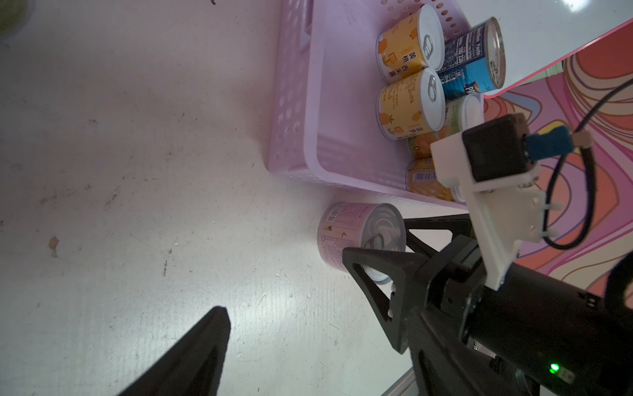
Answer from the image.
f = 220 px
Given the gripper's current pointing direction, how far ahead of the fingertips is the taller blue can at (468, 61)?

Approx. 0.272 m.

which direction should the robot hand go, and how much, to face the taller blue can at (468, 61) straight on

Right 0.200 m, up 0.103 m.

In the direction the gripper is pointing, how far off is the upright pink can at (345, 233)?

Approx. 0.113 m.

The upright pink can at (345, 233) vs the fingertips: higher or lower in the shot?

Higher.

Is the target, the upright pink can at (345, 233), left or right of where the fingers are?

Right.

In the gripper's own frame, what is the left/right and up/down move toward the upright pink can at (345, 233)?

Right 0.027 m, down 0.040 m.

